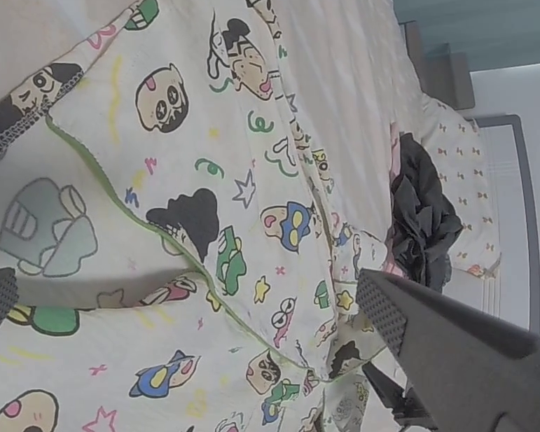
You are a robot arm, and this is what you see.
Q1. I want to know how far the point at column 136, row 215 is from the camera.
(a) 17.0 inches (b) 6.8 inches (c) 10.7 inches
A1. b

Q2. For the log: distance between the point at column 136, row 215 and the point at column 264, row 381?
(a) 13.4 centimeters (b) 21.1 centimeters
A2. b

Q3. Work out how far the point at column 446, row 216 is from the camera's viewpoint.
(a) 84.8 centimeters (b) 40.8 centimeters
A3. a

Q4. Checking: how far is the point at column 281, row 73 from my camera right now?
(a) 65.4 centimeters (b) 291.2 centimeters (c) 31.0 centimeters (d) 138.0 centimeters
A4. c

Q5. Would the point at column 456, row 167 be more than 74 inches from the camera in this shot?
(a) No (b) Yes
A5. a

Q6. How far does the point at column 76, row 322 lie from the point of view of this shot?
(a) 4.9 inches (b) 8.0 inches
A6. a

